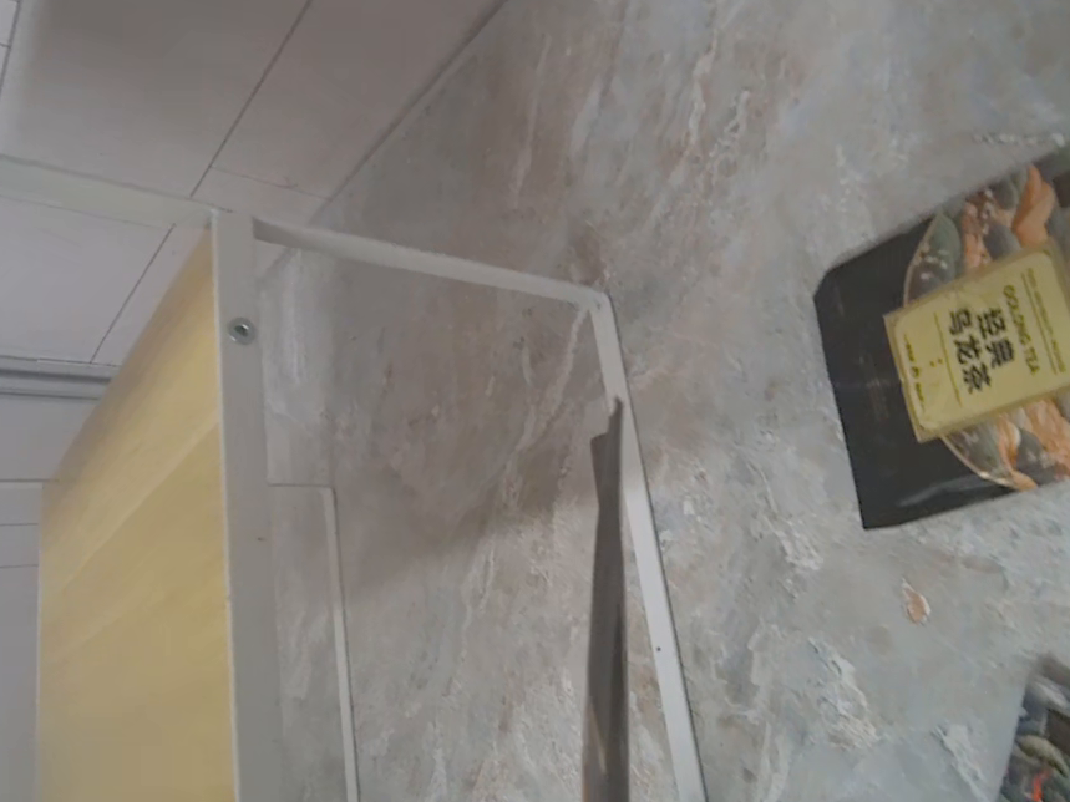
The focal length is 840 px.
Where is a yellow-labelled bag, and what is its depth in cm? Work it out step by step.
Position in the image: (1012, 343)
Edge pixels: (962, 195), (1036, 487)
Apparent size = √((1036 − 962)² + (487 − 195)²) = 301 px
Real size ≈ 8.0 cm
Depth = focal length × real size ÷ apparent size = 840 × 8.0 ÷ 301 = 22.3 cm
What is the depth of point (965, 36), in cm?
25.0
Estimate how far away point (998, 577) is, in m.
0.231
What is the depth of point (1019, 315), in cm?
22.9
